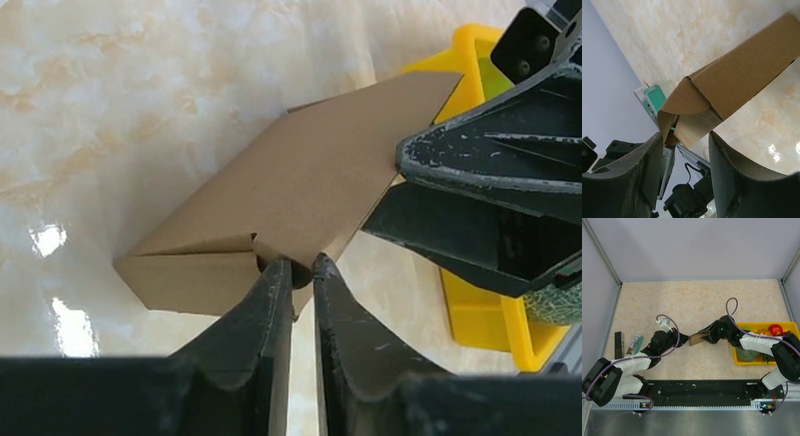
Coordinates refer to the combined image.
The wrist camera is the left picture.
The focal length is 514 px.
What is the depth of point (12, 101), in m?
0.183
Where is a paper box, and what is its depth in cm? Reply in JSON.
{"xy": [291, 186], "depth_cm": 18.6}
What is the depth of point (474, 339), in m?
0.389
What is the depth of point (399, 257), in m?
0.358
